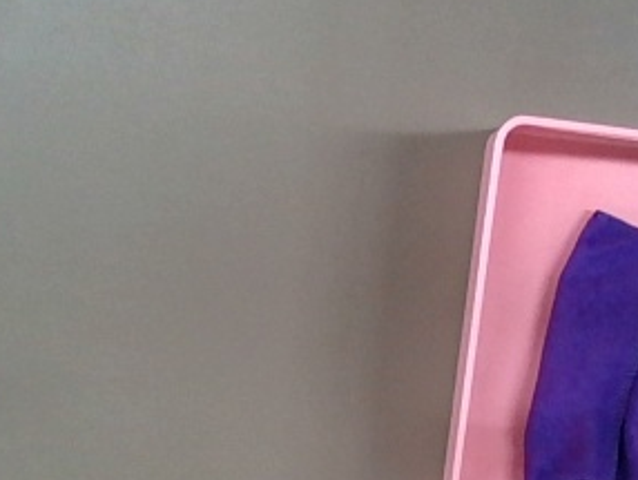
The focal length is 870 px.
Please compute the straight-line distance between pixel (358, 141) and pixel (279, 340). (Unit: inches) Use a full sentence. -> The distance separating pixel (358, 141) and pixel (279, 340) is roughly 5.4 inches.
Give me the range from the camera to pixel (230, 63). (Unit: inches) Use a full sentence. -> Looking through the camera, pixel (230, 63) is about 21.2 inches away.
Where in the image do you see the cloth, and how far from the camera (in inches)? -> (601, 411), 21.4 inches
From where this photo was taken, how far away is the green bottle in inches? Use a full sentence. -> The camera can't see the green bottle from here.
